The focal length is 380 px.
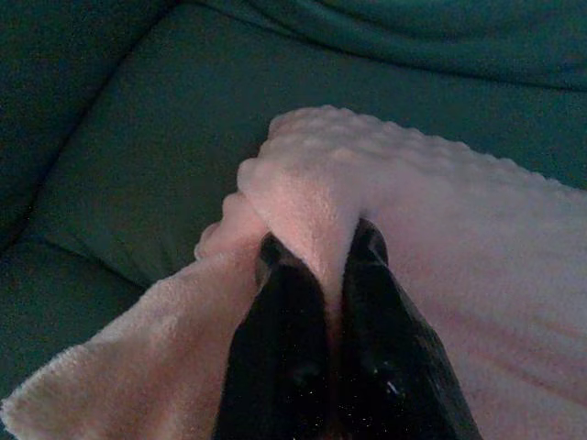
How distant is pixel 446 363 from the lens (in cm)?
6.1

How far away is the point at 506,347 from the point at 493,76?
0.31 m

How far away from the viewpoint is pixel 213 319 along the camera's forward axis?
0.273 feet

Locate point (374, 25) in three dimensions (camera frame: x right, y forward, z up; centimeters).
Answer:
(6.5, 30.1, 16.0)

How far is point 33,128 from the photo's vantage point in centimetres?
22.6

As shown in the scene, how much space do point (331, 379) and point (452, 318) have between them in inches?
1.64

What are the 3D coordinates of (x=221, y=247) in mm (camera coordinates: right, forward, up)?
(-22, 110, -8)

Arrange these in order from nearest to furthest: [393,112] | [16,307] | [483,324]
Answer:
[483,324] < [16,307] < [393,112]

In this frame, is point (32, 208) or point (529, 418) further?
point (32, 208)

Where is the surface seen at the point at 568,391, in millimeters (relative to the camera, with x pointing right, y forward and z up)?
(60, 80, -38)

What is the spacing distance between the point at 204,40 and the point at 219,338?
301 mm

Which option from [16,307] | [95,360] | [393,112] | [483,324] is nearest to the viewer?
[95,360]

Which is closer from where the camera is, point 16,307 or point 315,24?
point 16,307

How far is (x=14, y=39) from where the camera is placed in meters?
0.20

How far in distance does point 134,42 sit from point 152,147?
0.333ft

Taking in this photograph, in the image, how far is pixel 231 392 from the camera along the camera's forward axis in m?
0.06

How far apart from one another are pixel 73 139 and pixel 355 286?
0.27 meters

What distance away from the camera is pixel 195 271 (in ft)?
0.33

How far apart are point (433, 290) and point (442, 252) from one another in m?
0.01

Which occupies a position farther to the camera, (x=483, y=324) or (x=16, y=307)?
(x=16, y=307)

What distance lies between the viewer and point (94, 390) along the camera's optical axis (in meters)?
0.06

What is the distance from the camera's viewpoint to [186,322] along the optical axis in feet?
0.27

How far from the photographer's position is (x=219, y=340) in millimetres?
79
